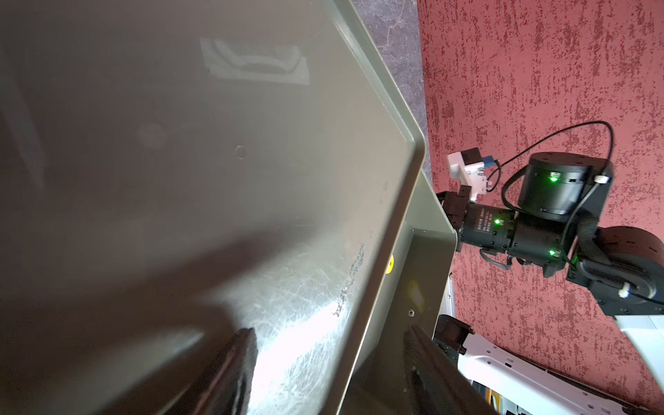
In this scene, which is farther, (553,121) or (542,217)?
(553,121)

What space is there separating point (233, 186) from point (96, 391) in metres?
0.07

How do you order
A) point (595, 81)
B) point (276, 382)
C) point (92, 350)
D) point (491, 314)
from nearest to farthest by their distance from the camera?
point (92, 350) → point (276, 382) → point (595, 81) → point (491, 314)

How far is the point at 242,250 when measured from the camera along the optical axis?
0.09 m

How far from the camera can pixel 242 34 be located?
0.09m

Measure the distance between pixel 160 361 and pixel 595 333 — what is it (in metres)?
0.85

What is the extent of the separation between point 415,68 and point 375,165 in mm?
550

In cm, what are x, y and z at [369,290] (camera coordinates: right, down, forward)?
(2.5, 5.0, 14.8)

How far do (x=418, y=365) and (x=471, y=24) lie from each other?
28.43 inches

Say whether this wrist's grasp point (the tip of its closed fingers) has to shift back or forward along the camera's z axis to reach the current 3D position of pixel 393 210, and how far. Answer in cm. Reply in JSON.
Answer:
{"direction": "forward", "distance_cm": 6.7}

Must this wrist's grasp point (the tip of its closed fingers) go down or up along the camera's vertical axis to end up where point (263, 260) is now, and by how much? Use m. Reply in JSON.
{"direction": "up", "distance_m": 0.028}

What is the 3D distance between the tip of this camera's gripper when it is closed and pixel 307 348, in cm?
3.3

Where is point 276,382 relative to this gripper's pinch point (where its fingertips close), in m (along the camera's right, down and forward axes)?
(-0.025, 0.026, 0.013)

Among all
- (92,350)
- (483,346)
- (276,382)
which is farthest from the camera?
(483,346)

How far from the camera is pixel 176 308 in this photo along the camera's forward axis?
0.08 m

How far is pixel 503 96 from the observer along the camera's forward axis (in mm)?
544

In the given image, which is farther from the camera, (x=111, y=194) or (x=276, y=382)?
(x=276, y=382)

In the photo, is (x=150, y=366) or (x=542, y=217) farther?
(x=542, y=217)

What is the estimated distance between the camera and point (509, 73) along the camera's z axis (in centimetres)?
52.6

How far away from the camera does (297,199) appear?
111mm

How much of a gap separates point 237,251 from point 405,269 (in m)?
0.25

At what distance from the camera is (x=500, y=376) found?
365 millimetres

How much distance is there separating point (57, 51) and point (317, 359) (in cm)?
14.6

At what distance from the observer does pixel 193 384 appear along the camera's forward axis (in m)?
0.06

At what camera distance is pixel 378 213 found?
153 millimetres

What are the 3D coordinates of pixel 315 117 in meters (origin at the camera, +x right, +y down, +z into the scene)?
(-0.007, -0.040, 0.114)

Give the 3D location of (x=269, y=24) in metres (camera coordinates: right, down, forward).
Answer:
(-0.024, -0.069, 0.095)
